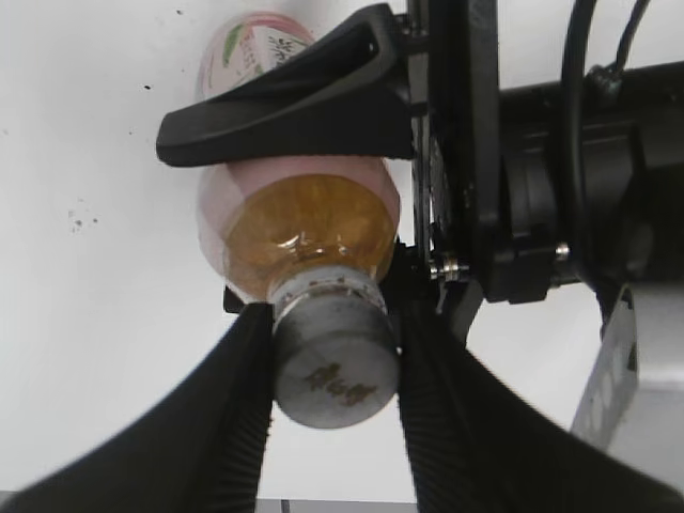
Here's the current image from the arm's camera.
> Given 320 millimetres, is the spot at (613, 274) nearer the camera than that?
yes
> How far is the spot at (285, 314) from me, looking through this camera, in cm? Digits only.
11.1
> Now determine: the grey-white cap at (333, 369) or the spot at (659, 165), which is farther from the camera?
spot at (659, 165)
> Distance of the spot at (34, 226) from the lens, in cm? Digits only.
31.6
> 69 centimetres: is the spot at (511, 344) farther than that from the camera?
no
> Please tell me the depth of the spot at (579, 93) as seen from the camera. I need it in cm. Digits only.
13.1
